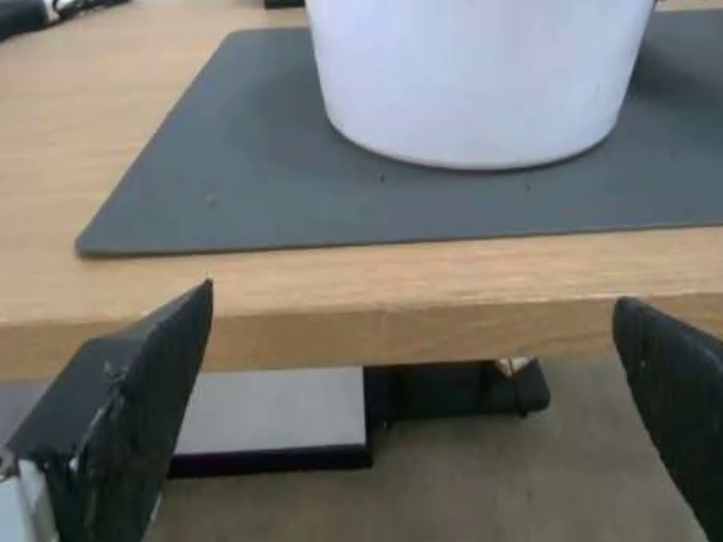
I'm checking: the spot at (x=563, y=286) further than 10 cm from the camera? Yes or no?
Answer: Yes
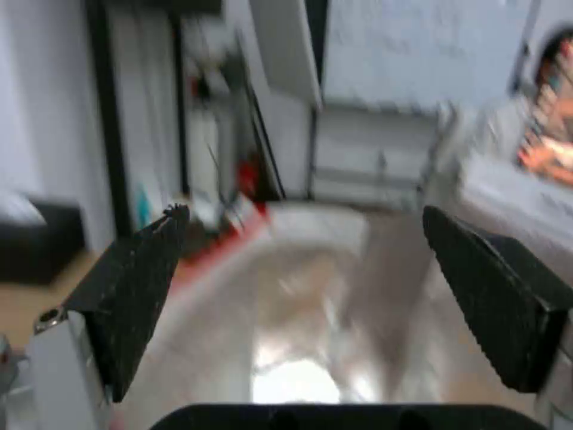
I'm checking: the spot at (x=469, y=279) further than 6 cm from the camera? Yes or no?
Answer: Yes
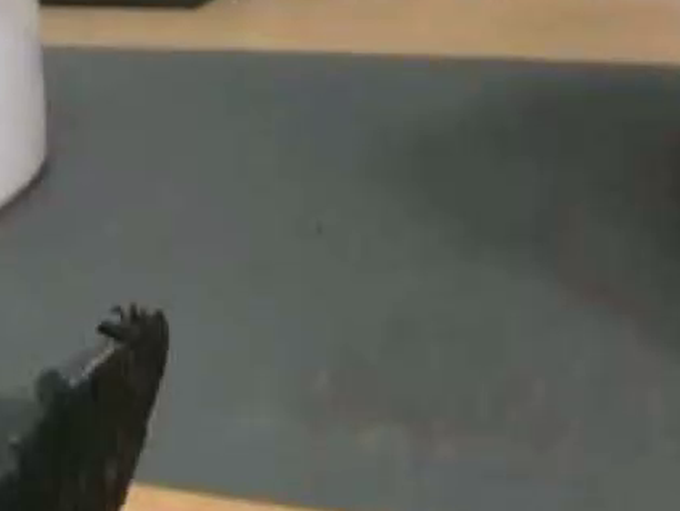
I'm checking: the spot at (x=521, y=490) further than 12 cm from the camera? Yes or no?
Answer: Yes
